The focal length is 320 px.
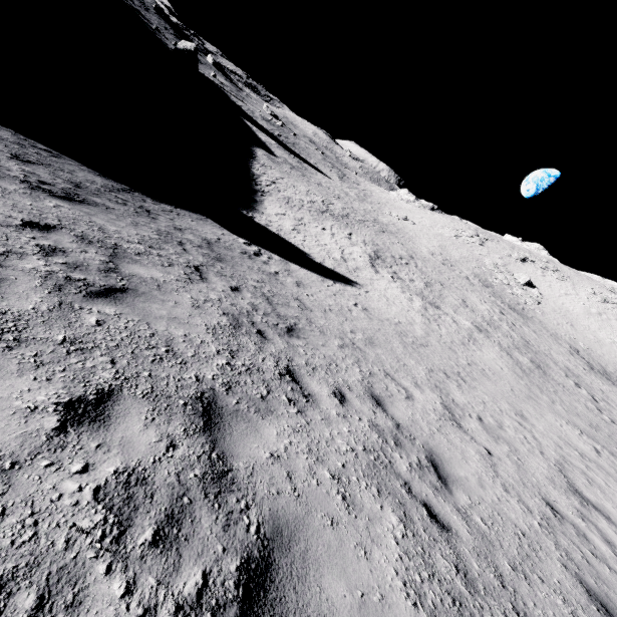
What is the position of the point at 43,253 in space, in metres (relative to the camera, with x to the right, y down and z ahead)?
(-3.77, -0.79, 4.61)

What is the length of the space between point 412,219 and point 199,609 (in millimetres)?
63453

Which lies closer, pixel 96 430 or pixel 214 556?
pixel 214 556

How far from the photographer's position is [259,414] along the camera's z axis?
13.2ft

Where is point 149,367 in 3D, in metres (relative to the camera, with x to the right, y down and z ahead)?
(-1.80, 0.67, 3.66)

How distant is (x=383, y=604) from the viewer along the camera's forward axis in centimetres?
256

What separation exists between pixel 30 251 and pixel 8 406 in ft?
10.0

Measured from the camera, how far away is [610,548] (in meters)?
5.94

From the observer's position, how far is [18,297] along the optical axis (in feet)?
11.4

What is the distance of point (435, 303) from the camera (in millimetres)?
23390

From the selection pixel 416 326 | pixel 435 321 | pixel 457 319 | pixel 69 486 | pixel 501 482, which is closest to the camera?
pixel 69 486

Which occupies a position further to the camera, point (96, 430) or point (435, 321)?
point (435, 321)

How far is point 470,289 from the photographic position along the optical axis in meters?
33.2

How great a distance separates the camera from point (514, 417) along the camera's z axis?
420 inches

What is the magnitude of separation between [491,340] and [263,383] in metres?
20.3

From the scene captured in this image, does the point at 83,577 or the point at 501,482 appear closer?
the point at 83,577

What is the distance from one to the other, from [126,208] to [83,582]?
9.93 m

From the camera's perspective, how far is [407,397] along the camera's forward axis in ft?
26.0

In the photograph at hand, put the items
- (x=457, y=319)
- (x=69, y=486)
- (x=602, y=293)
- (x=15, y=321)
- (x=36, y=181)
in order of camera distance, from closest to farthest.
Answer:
1. (x=69, y=486)
2. (x=15, y=321)
3. (x=36, y=181)
4. (x=457, y=319)
5. (x=602, y=293)

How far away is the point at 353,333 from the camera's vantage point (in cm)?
1107

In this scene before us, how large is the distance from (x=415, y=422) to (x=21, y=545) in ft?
20.8

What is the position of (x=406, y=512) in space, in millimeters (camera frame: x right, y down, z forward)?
(1184, 2445, 3823)

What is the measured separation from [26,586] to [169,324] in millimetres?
3472
